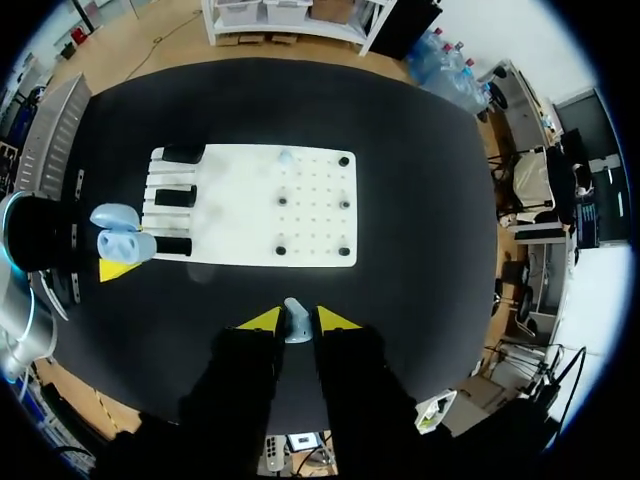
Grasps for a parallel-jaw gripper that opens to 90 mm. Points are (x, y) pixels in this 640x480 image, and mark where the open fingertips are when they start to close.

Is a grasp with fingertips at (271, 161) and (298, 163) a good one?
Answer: Yes

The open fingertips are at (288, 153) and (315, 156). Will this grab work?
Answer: No

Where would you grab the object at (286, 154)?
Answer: [[271, 160], [298, 164]]

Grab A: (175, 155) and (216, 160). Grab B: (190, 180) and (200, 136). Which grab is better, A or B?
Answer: B

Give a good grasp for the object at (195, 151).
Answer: [[183, 173], [192, 142]]

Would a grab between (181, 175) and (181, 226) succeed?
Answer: Yes

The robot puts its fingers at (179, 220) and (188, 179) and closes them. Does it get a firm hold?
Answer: Yes

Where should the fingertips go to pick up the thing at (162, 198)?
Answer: [[179, 216], [182, 183]]

